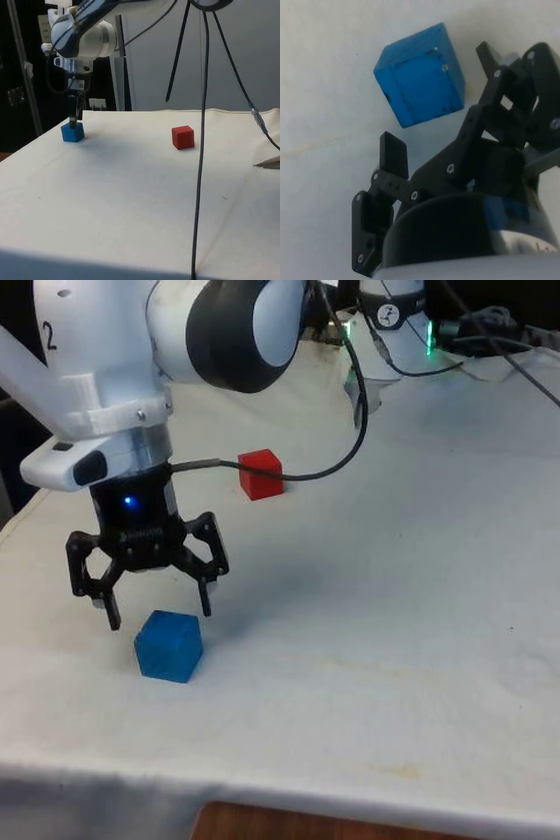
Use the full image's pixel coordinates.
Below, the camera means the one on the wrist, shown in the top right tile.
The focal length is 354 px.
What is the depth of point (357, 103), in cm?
31.6
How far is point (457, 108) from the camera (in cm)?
24.4
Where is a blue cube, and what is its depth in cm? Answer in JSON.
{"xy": [420, 83], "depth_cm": 23.9}
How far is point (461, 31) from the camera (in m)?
0.264
